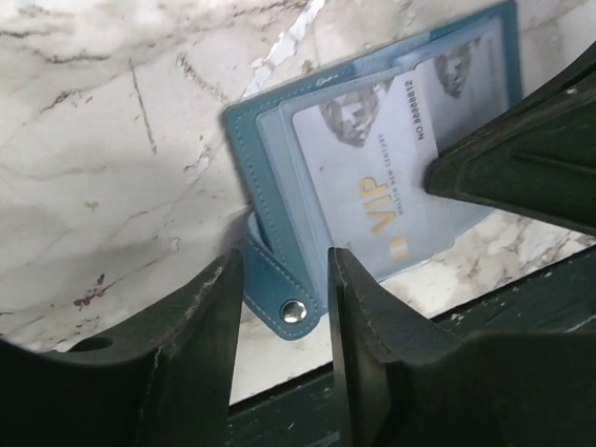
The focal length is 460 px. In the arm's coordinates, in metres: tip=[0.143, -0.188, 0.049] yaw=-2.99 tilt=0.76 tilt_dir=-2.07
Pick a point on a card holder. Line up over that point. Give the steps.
Card holder: at (287, 241)
Going straight down, the gripper lands at: (239, 220)
Offset right in the picture ≈ 0.019 m
Offset up in the picture ≈ -0.011 m
Picture right, in the arm's axes = (cos(yaw), sin(yaw)) = (cos(-2.99), sin(-2.99)) = (-0.989, -0.151)
Picture up, in the arm's axes = (-sin(yaw), cos(yaw)) = (0.151, -0.989)
Move = offset right × picture right + offset up × picture up = 0.019 × (-0.989, -0.151) + (-0.011) × (0.151, -0.989) = (-0.020, 0.008) m
Target = tip + move = (0.143, -0.188) + (-0.020, 0.008) = (0.123, -0.180) m
Distance to move = √((-0.020)² + 0.008²) = 0.022 m
Lined up before moving (within 0.02 m)? 0.022 ≥ 0.02, so no
